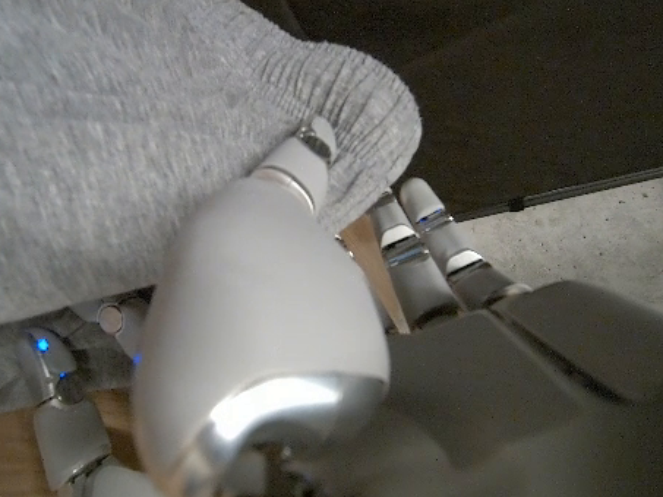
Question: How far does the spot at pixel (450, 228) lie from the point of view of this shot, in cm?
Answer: The spot at pixel (450, 228) appears at a camera distance of 13.1 centimeters.

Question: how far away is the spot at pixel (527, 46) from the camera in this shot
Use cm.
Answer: From the lens, the spot at pixel (527, 46) is about 44.5 centimeters away.

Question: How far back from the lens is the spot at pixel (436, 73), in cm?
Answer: Seen from the camera, the spot at pixel (436, 73) lies at a depth of 47.3 centimeters.

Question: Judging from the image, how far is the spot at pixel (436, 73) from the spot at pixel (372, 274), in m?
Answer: The estimated distance from the spot at pixel (372, 274) to the spot at pixel (436, 73) is 0.345 meters.

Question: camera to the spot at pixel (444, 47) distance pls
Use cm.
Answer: The depth of the spot at pixel (444, 47) is 44.5 centimeters.

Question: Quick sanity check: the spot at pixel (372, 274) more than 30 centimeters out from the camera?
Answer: Yep.

